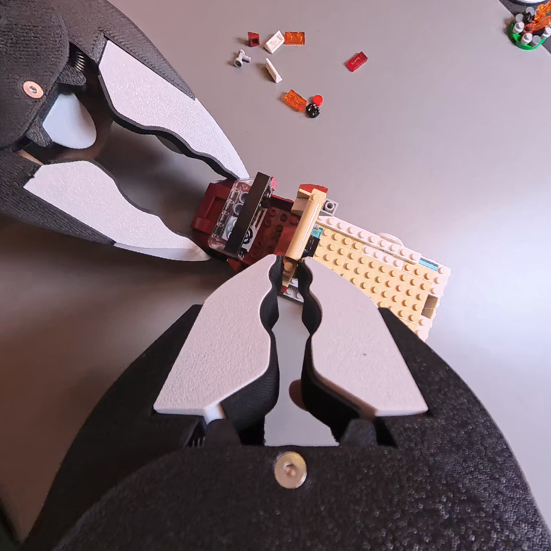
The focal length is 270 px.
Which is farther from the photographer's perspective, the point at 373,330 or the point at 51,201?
the point at 51,201

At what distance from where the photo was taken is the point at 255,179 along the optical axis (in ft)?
0.509

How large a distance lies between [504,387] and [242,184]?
0.818 feet

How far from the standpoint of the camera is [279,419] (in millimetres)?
200

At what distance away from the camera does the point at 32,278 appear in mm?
210

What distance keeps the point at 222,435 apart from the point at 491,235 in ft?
0.826

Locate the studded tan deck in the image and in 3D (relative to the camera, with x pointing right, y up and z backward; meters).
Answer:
[380,271], at (0.075, 0.002, -0.188)

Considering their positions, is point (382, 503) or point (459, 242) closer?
point (382, 503)

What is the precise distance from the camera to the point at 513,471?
50 millimetres

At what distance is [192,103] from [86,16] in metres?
0.049

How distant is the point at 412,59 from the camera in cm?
22.5

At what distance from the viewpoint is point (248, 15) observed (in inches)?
8.99

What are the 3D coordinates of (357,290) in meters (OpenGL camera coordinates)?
(0.032, -0.006, -0.102)

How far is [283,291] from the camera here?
19.5 cm

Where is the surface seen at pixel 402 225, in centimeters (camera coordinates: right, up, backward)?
(10.3, 3.9, -21.3)

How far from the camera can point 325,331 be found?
84mm

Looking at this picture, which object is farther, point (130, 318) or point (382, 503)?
point (130, 318)

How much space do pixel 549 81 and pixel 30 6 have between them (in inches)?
13.95
